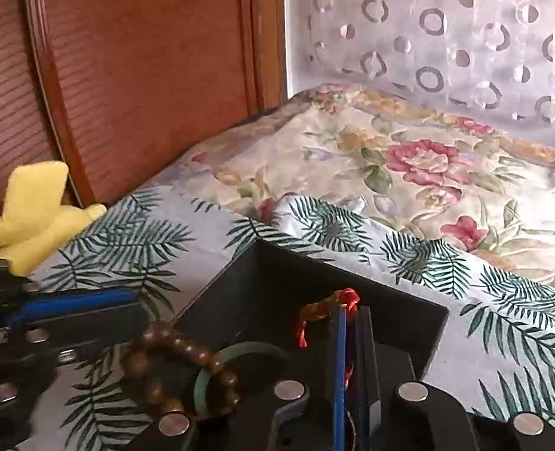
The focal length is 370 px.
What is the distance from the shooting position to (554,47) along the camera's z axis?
4.044ft

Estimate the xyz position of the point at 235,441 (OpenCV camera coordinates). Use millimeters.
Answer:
(-10, 43, 65)

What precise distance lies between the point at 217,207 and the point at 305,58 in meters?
2.036

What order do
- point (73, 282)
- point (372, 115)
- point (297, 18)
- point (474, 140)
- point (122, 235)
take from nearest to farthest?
point (73, 282), point (122, 235), point (474, 140), point (372, 115), point (297, 18)

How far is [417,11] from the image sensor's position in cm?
156.8

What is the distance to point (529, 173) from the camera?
0.869 m

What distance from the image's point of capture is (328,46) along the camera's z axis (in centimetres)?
199.0

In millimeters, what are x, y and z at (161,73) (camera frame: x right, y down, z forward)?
(-344, -420, 944)

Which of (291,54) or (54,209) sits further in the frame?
(291,54)

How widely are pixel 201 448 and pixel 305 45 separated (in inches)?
91.15

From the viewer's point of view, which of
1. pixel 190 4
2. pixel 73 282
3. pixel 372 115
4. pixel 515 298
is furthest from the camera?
pixel 372 115

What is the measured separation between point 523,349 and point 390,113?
3.652 ft

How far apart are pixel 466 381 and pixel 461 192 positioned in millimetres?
730

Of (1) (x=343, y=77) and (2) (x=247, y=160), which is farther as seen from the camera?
(1) (x=343, y=77)

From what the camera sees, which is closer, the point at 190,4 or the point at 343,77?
the point at 190,4

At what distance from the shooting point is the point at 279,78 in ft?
7.078

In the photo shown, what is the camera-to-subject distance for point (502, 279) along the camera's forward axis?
57.2cm

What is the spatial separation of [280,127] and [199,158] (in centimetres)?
27.8

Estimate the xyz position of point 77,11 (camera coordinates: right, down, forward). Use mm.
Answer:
(-495, -482, 660)

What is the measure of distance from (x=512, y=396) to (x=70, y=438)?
294mm

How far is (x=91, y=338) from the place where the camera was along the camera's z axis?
0.122m

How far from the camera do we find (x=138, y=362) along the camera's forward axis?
149 mm

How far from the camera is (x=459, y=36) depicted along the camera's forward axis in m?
1.514
